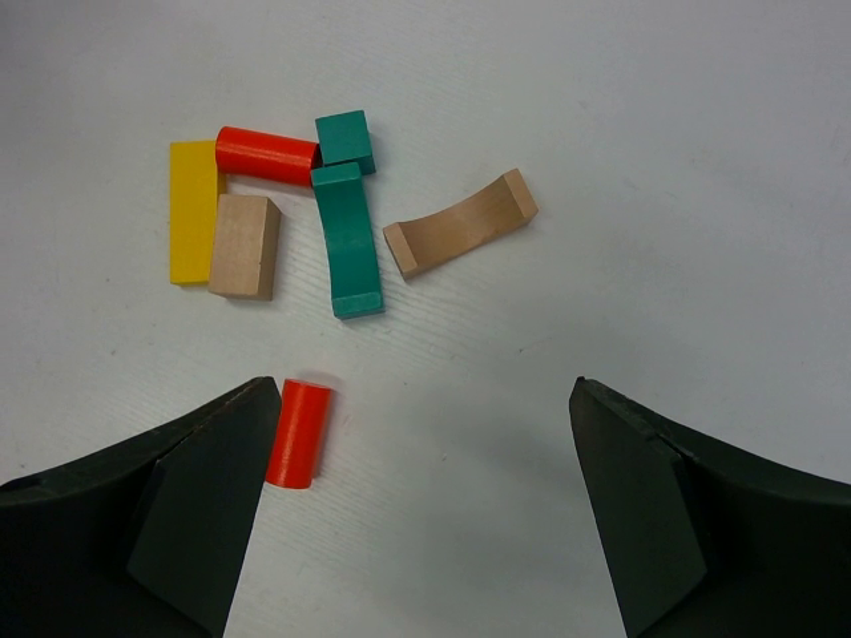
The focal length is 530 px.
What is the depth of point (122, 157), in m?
0.283
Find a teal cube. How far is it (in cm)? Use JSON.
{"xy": [343, 133], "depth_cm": 26.0}
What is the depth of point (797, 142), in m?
0.287
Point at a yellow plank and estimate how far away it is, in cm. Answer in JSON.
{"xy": [196, 178], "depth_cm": 26.9}
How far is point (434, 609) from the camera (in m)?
0.263
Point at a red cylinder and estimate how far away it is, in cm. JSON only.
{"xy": [253, 153], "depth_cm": 26.1}
